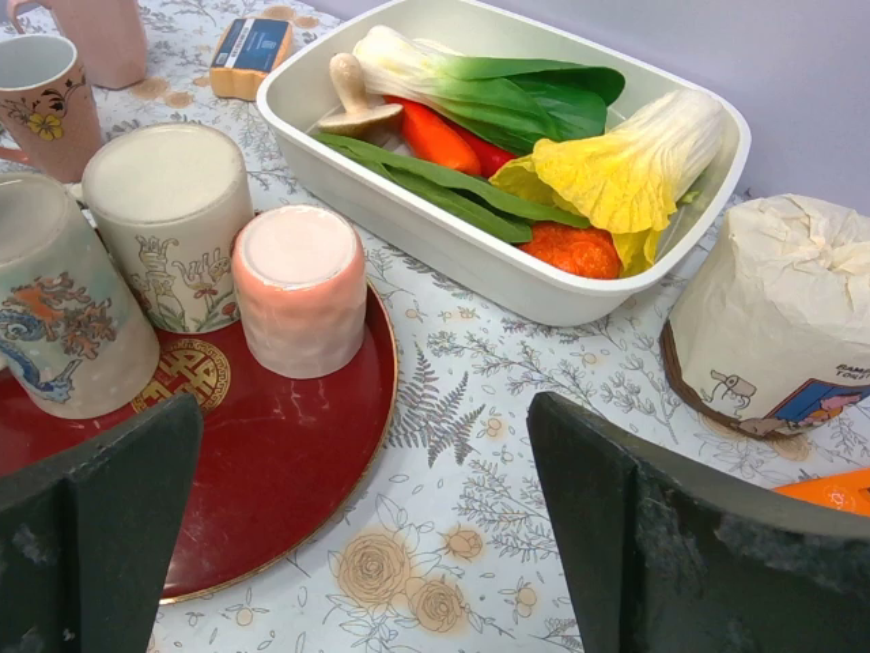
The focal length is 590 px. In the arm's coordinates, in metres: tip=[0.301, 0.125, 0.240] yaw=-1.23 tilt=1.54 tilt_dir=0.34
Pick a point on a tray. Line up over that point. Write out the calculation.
Tray: at (295, 431)
Spot straight below the gripper: (357, 615)
Gap right in the picture ~ -0.042 m
Gap up in the picture ~ 0.111 m
Picture right, in the arm's axes = (cos(yaw), sin(yaw)) = (cos(-1.23), sin(-1.23)) = (0.334, -0.942)
Picture up, in the arm's axes = (-sin(yaw), cos(yaw)) = (0.942, 0.334)
Move = gap right * picture right + gap up * picture up = -0.042 * (0.334, -0.942) + 0.111 * (0.942, 0.334) = (0.091, 0.077) m
Goal = tip + move = (0.301, 0.125) + (0.091, 0.077) = (0.392, 0.202) m
Length of the move = sqrt(0.091**2 + 0.077**2) = 0.119 m
Lined up before moving (within 0.02 m)? 0.119 >= 0.02, so no
